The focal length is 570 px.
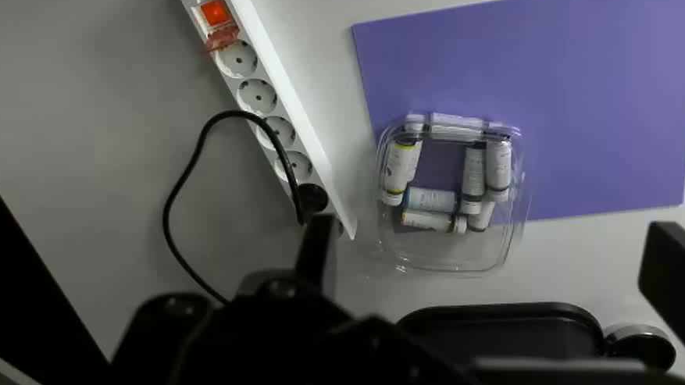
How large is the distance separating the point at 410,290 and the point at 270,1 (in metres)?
0.400

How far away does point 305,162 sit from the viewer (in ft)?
2.025

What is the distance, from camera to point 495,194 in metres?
0.602

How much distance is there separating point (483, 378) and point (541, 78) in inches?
20.83

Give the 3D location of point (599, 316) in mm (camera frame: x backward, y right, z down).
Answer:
(-741, 340, 165)

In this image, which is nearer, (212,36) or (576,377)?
(576,377)

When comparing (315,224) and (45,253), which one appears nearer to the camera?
(315,224)

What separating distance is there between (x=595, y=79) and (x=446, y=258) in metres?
0.276

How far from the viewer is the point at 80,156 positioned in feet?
2.260

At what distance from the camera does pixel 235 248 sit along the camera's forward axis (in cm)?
74.1

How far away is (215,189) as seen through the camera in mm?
693

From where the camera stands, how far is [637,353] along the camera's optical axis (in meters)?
0.744

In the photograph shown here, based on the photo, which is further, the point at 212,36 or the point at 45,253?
the point at 45,253

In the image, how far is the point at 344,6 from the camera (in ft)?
1.814

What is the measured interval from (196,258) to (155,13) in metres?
0.317

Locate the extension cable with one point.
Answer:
[272, 96]

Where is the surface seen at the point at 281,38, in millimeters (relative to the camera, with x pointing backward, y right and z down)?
(-578, -61, -155)

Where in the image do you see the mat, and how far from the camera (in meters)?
(608,92), 0.567 meters

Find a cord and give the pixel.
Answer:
(165,216)

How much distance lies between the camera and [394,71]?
0.583m
